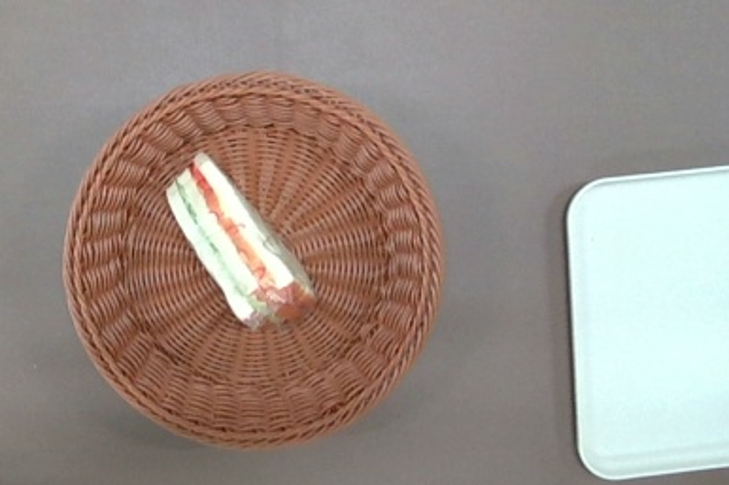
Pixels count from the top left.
**For this image, determine the depth of the tray. Measure in inches. Roughly is fine.**
25

**How far away does the basket sit from the point where this was shot? Measure in inches. Roughly is fine.**
24

**How much is the width of the basket? Measure in inches. Roughly is fine.**
11

**I'm wondering how far the basket at pixel (123, 299) is from the tray at pixel (718, 314). Measure in inches. Roughly is fine.**
20

